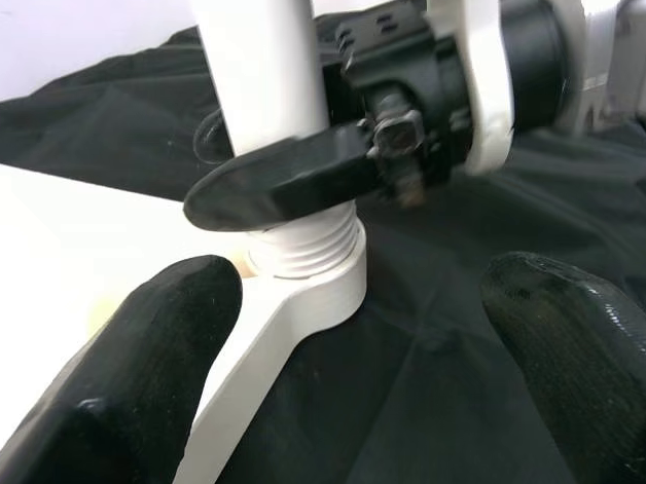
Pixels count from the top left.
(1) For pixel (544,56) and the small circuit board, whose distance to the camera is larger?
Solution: Not in frame.
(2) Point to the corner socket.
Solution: (302,272)
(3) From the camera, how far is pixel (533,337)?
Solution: 3 inches.
